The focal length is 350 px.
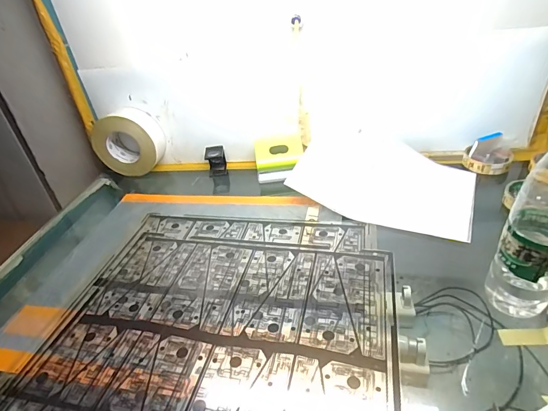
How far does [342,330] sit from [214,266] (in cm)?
21.3

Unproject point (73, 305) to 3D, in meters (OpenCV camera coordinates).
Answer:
(-0.284, 0.142, 0.494)

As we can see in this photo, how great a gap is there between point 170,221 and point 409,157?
1.566ft

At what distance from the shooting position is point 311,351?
392mm

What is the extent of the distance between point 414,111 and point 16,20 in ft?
2.912

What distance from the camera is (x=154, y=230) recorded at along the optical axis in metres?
0.622

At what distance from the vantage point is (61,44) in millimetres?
692

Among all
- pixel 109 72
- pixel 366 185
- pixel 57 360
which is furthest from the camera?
pixel 109 72

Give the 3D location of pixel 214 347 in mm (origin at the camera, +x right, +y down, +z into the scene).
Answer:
(-70, 167, 409)

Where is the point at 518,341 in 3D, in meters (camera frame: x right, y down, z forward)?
(0.264, 0.146, 0.375)

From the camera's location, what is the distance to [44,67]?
85.1 centimetres

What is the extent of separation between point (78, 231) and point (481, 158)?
83.2cm

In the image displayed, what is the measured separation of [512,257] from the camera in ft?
1.198

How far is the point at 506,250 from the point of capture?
0.370m

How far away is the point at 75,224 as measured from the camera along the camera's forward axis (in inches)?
29.07

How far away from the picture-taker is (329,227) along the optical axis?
0.575 metres

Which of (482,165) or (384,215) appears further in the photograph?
(482,165)

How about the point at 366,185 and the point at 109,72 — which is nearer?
the point at 366,185

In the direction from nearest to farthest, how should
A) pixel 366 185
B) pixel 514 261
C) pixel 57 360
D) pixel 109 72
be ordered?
1. pixel 514 261
2. pixel 57 360
3. pixel 366 185
4. pixel 109 72

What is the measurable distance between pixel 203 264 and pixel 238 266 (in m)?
0.057

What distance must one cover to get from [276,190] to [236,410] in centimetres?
45.4

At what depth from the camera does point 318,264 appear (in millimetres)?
505

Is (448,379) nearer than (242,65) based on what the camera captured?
Yes
